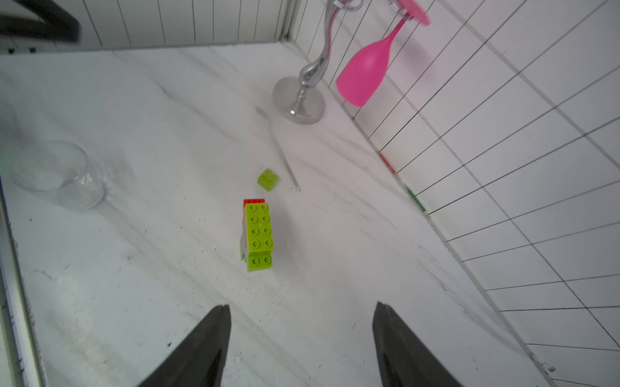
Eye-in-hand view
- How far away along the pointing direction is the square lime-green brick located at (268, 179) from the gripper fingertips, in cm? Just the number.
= 34.2
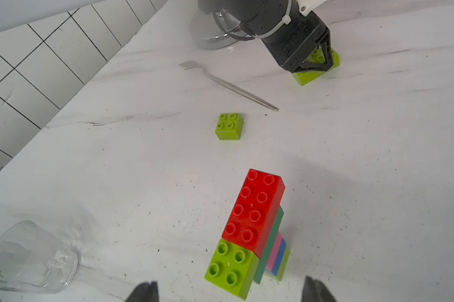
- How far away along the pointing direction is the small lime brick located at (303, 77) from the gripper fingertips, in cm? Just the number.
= 35.5
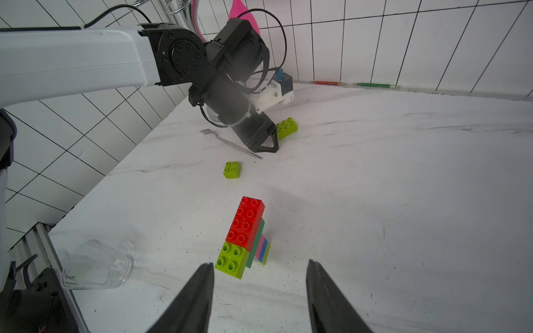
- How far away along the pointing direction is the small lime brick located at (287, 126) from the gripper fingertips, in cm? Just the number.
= 37.4
